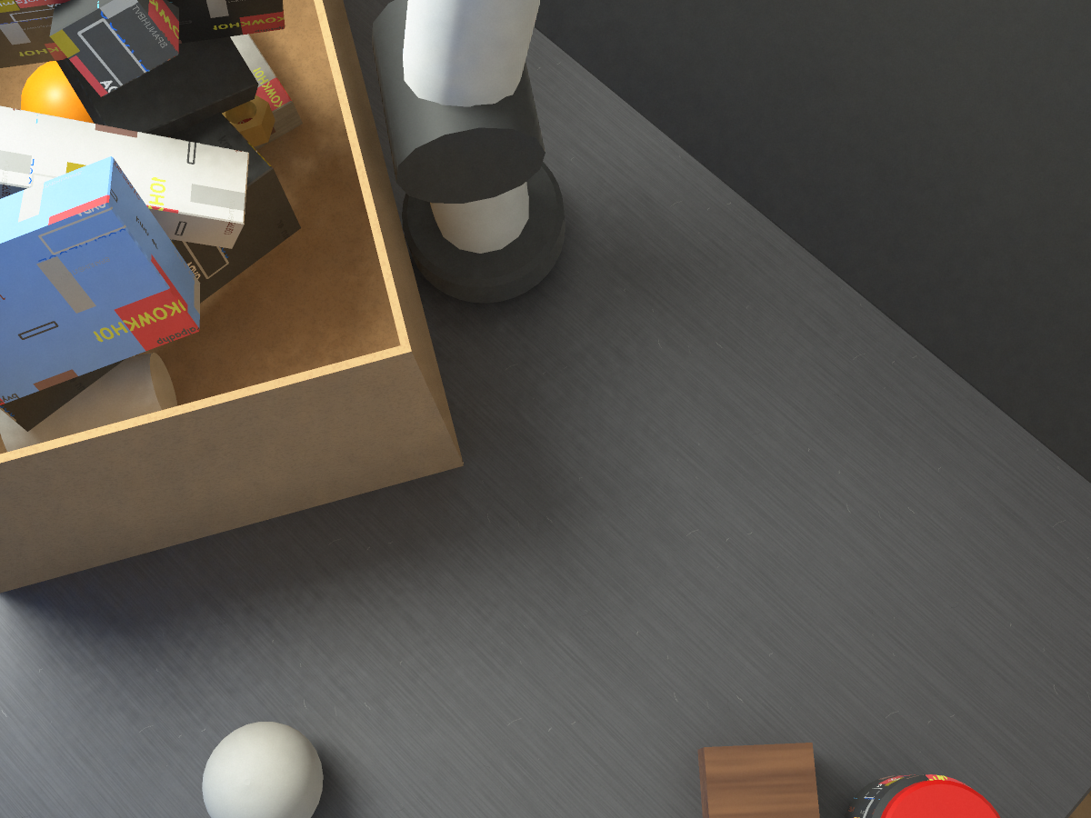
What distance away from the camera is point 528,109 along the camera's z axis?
2.130ft

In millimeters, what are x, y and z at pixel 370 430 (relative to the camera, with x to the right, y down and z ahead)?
(-94, 11, 678)

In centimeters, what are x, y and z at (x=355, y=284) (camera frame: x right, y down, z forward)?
(-12.5, -8.2, 83.1)

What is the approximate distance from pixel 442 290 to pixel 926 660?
37.7 cm

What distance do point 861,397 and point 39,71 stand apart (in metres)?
0.56

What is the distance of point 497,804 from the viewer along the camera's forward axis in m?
0.74

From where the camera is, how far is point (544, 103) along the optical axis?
86.5 centimetres

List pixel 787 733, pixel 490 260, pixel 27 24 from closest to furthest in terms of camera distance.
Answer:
pixel 27 24 < pixel 787 733 < pixel 490 260

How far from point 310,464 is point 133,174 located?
0.18 metres

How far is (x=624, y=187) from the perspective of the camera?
84.4 cm

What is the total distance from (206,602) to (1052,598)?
0.51 m

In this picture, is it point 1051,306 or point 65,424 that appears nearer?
point 65,424

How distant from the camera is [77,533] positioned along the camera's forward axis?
2.340 ft

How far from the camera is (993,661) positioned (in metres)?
0.75

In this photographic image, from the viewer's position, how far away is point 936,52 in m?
1.03

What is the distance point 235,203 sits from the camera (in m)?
0.68

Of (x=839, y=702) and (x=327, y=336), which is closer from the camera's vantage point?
(x=839, y=702)
